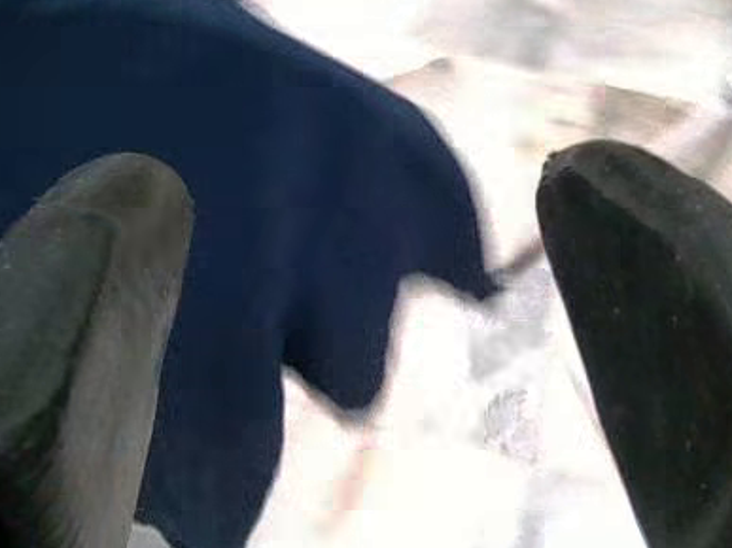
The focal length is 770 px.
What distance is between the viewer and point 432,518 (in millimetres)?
801

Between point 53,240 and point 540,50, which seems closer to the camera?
point 53,240

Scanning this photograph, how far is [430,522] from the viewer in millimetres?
799

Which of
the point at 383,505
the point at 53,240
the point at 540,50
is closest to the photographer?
the point at 53,240

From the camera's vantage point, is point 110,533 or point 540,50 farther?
point 540,50

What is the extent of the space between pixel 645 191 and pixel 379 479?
0.767m

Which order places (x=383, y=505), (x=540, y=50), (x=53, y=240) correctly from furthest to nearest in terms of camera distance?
(x=540, y=50), (x=383, y=505), (x=53, y=240)

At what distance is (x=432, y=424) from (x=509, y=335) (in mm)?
157

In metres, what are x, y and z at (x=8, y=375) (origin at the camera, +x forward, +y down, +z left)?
(0.061, 0.008, 0.029)

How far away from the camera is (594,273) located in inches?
3.33

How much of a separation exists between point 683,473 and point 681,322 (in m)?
0.014

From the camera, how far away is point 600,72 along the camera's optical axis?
3.885 feet

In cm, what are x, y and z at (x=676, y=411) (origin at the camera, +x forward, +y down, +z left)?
(6.8, 1.2, -2.8)

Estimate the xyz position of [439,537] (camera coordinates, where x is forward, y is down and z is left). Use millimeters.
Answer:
(793, 277, -78)

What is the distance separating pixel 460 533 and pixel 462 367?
0.190 meters

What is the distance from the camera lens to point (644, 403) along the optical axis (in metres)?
0.074

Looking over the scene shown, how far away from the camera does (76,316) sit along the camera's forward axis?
6.2 cm

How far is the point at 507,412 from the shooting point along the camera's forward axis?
876 millimetres

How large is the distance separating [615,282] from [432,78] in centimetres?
105.2

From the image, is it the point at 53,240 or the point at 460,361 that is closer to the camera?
the point at 53,240

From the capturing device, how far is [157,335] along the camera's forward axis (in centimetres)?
8.4

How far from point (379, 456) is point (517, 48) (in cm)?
67.8

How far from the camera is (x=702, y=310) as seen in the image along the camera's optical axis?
64 mm
